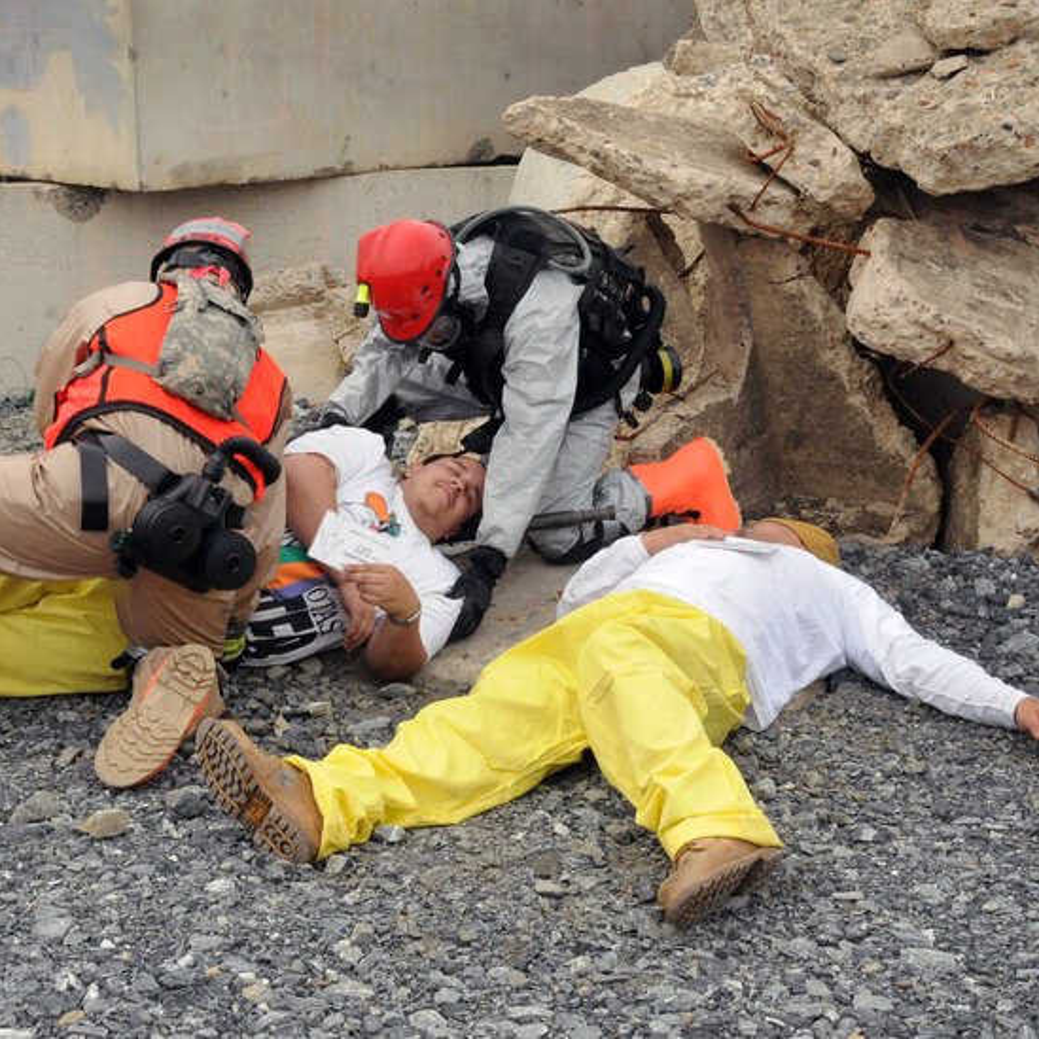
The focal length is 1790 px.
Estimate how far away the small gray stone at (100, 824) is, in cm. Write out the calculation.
Opposite edges: (77, 828), (129, 817)
Real size ≈ 11.6 cm
Size in the image = √((129 - 77)² + (828 - 817)²) = 53 px
Distance from the camera = focal length × real size / size in the image = 1790 × 11.6 / 53 = 391.8 cm
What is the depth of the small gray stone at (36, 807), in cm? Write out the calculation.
Opposite edges: (11, 814), (63, 808)
Real size ≈ 11.8 cm
Size in the image = √((63 - 11)² + (814 - 808)²) = 52 px
Distance from the camera = focal length × real size / size in the image = 1790 × 11.8 / 52 = 406.2 cm
